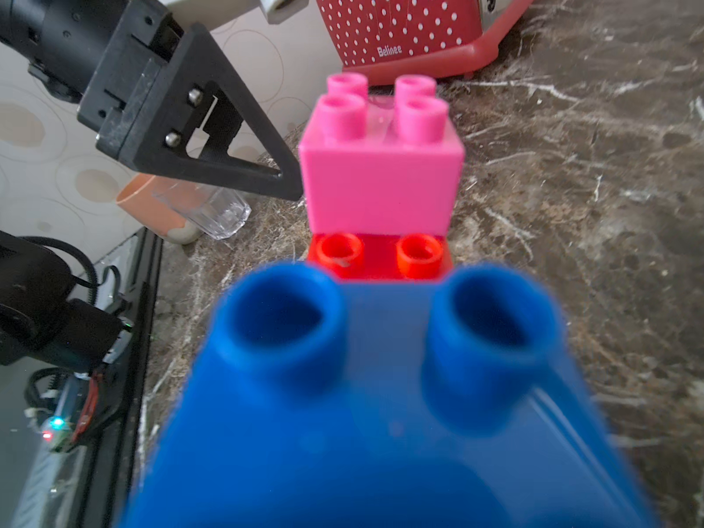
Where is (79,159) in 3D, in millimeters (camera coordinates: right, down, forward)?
(-448, -162, 532)

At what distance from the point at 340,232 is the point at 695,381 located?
0.592ft

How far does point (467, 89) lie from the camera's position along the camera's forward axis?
35.5 centimetres

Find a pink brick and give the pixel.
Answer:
(380, 181)

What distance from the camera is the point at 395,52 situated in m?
0.397

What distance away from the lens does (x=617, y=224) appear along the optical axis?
17.9cm

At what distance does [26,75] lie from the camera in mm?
462

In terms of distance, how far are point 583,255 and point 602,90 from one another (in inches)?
6.96

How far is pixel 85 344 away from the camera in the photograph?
0.345m

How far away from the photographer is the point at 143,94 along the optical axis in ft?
0.442

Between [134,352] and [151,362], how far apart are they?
0.104 ft

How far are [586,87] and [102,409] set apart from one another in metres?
0.555

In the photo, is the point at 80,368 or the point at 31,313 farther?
the point at 80,368

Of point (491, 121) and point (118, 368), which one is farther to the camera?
point (118, 368)

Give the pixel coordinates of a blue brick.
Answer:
(391, 412)

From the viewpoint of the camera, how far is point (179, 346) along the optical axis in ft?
1.105

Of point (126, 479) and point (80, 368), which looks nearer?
point (126, 479)

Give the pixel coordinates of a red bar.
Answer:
(380, 256)

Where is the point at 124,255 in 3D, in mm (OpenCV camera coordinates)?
(-402, -15, 566)

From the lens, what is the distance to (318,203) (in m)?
0.065
